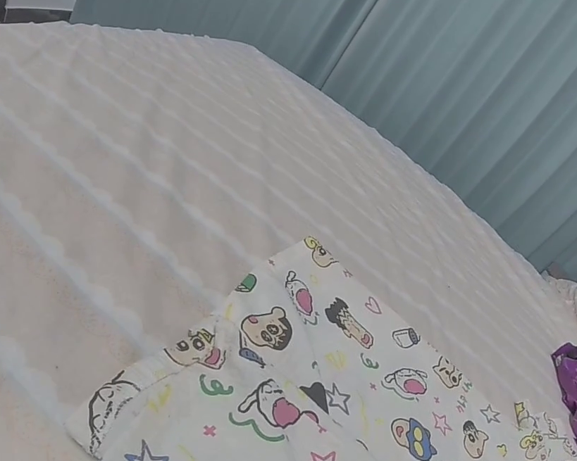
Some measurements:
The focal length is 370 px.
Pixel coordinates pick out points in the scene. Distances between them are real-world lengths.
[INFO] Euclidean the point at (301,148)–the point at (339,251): 30 cm.
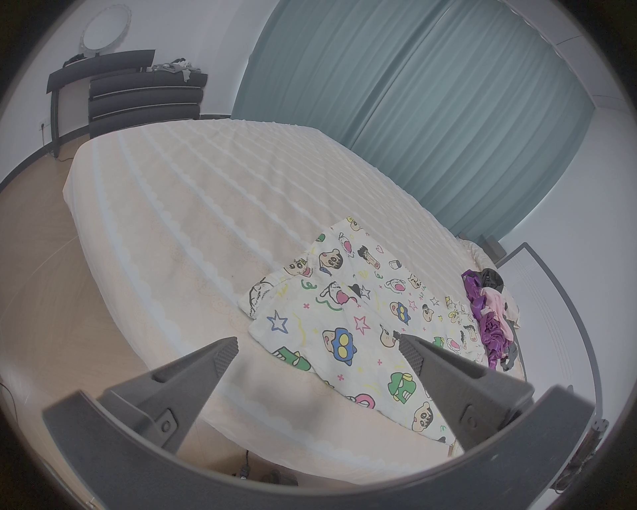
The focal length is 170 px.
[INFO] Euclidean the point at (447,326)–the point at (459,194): 146 cm.
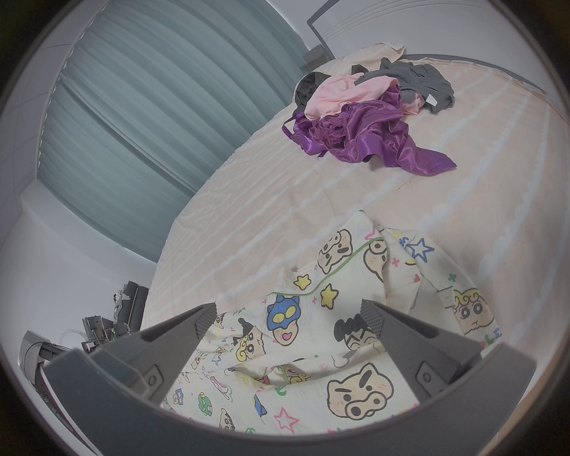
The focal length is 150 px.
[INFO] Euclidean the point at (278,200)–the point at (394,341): 30 cm.
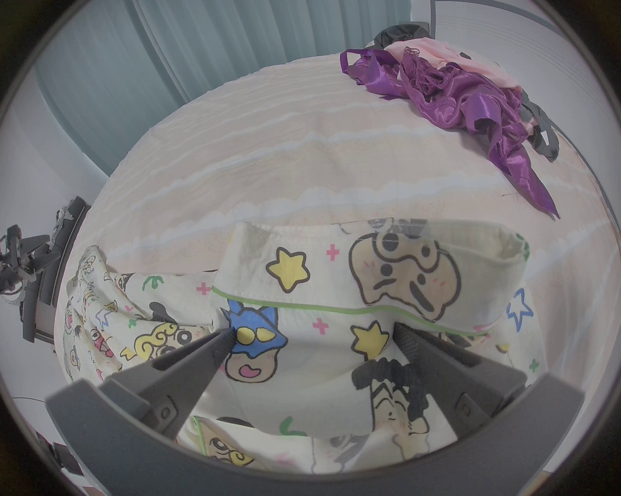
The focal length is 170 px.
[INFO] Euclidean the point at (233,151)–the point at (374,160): 15 cm.
